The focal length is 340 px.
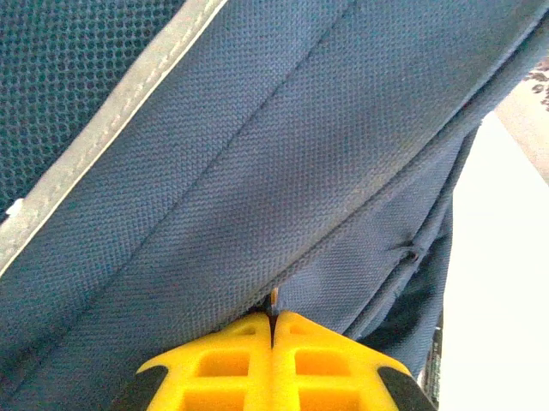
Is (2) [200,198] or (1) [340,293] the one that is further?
(1) [340,293]

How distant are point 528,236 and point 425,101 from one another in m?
0.441

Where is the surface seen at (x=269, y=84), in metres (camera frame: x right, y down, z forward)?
(0.000, -0.026, 0.070)

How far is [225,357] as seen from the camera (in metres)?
0.072

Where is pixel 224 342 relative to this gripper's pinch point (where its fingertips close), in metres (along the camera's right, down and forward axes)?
(-0.011, -0.005, -0.020)

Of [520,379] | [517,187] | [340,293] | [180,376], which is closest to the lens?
[180,376]

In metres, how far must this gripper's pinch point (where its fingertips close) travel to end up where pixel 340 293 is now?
0.039

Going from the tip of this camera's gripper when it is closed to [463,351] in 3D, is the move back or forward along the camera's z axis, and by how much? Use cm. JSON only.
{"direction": "forward", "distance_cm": 17.8}

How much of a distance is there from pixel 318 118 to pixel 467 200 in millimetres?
360

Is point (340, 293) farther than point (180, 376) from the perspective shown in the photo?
Yes

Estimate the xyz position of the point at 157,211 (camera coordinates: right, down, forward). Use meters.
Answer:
(-0.024, 0.001, 0.073)

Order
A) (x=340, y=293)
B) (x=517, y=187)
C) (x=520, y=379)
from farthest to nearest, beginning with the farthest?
1. (x=517, y=187)
2. (x=520, y=379)
3. (x=340, y=293)

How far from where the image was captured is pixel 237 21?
6.5 centimetres

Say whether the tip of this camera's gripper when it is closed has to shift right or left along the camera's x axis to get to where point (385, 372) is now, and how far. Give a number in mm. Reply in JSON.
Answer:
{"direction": "right", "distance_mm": 21}

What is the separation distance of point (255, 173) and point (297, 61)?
25mm

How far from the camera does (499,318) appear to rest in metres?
0.312

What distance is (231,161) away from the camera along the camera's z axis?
2.86 inches

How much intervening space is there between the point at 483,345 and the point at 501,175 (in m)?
0.248

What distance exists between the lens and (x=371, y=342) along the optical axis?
0.167 metres

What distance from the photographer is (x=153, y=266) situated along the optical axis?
0.074 metres

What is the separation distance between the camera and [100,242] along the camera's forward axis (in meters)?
0.073

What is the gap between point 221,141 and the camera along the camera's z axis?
0.072 metres

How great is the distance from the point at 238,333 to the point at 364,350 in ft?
0.093

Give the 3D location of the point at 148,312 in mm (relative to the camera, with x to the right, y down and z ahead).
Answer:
(-27, 23, 75)

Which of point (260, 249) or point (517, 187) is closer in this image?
point (260, 249)

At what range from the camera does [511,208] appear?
412mm

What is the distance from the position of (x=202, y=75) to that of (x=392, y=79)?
40 millimetres
